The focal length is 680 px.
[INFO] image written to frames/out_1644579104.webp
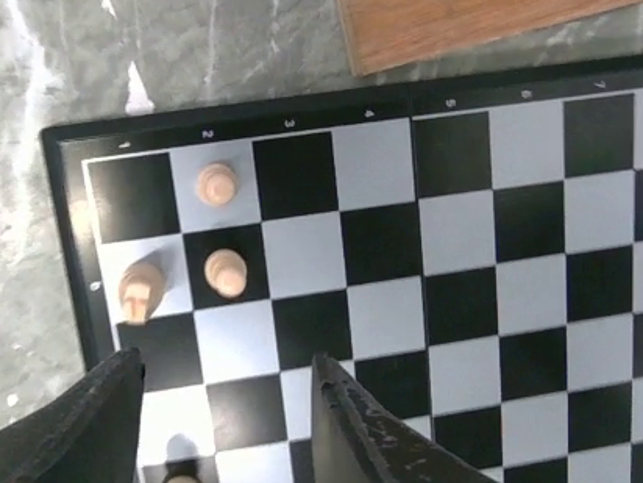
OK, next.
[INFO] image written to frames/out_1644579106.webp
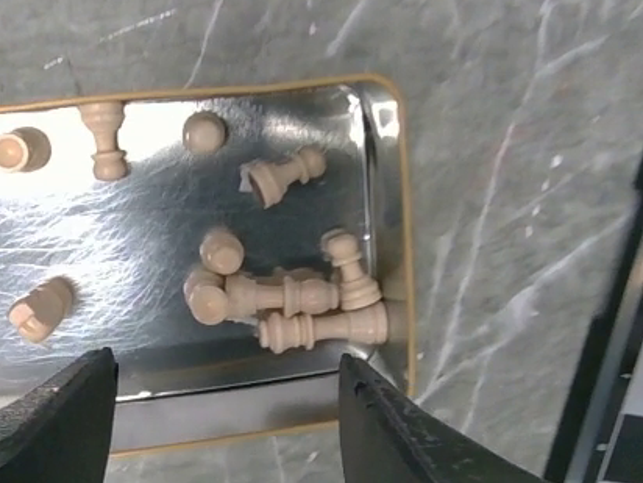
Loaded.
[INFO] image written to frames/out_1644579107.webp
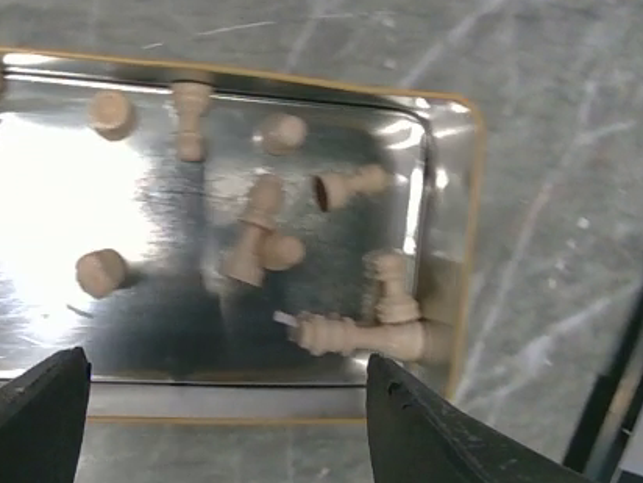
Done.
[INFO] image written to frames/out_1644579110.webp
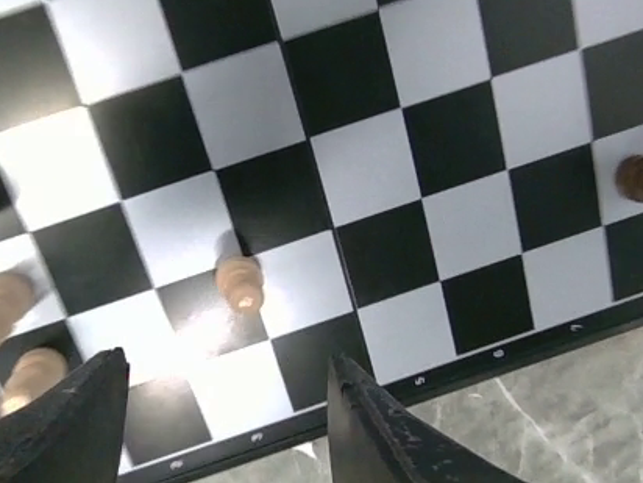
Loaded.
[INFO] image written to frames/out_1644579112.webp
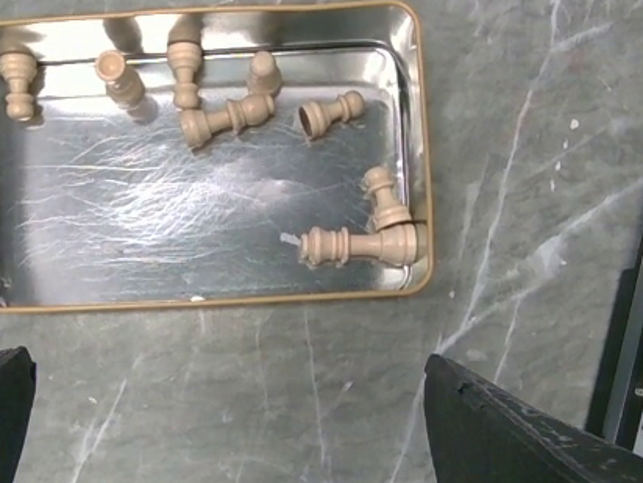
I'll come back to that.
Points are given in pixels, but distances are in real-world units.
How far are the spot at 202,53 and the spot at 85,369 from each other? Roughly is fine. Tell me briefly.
15 cm or so.

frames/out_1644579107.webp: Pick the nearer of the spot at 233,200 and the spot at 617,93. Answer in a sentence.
The spot at 233,200 is closest.

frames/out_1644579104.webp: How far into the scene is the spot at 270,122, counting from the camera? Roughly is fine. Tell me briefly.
26 cm.

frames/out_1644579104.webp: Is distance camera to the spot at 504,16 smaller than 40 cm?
yes

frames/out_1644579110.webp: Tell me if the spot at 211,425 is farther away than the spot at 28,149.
yes

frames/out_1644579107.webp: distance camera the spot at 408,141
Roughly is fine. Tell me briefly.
Roughly 28 cm.

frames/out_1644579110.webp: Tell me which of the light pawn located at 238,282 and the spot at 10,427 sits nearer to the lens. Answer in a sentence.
The spot at 10,427 is nearer.

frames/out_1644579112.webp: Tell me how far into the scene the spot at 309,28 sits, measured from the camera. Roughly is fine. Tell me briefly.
29 cm, roughly.

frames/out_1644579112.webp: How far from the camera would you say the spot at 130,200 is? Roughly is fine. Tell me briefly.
30 cm, roughly.

